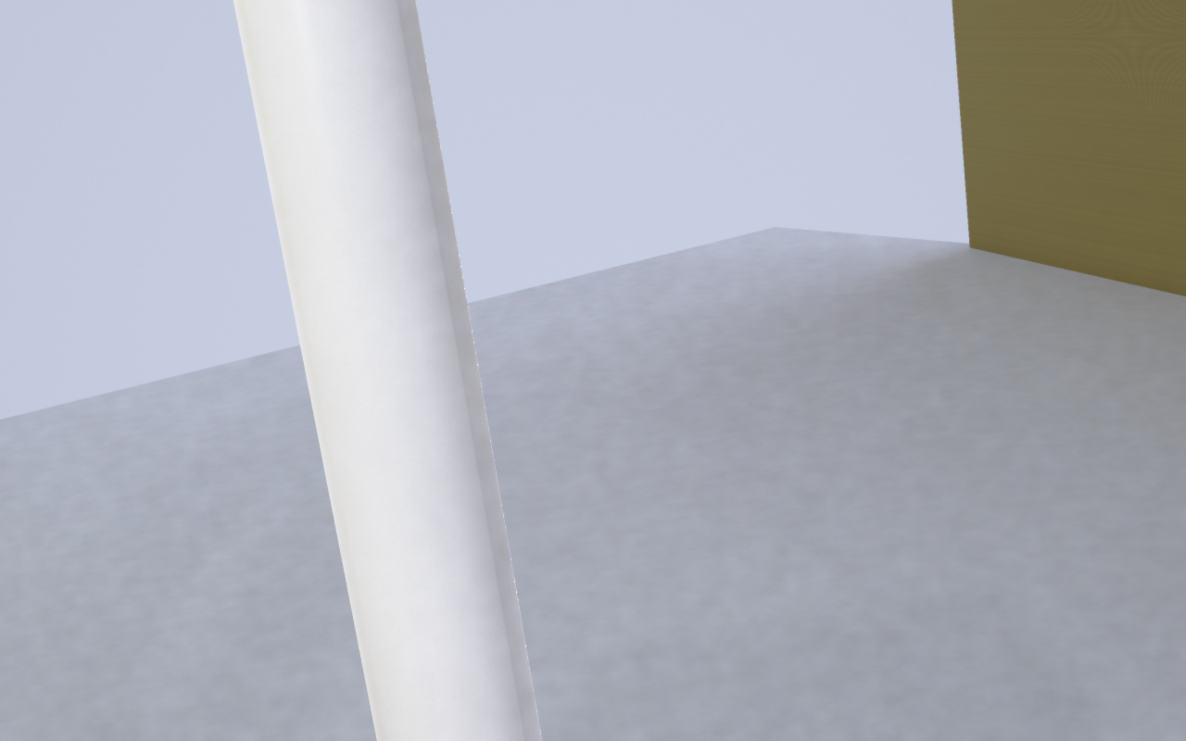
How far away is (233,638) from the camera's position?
10.202 feet

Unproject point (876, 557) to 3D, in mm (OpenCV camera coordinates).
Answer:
(530, 348, 3103)

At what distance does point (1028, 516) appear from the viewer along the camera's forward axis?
3.212 meters

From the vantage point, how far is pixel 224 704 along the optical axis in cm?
281.9

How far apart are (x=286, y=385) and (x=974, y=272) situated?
225.6cm

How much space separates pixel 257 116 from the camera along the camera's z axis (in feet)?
1.237

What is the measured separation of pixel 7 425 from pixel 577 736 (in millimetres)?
3110

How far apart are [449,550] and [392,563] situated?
0.54 inches

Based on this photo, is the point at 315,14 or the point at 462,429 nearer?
the point at 315,14

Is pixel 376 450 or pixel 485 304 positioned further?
pixel 485 304

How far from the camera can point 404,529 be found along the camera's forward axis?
385 mm

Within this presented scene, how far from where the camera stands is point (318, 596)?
10.728 feet

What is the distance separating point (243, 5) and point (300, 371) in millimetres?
4995

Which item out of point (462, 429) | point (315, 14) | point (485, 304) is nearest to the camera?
point (315, 14)

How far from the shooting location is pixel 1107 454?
138.28 inches

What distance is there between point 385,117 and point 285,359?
522.1 centimetres

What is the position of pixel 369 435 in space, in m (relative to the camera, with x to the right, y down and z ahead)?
(-0.051, 0.015, 0.380)

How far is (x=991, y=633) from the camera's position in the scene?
271.1 cm

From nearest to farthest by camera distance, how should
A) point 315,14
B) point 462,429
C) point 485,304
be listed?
point 315,14
point 462,429
point 485,304

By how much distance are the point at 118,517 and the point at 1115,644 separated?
2.383 m

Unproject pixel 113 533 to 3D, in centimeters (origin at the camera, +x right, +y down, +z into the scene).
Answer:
(-110.9, 37.8, 384.7)

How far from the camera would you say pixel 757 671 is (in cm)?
267.9
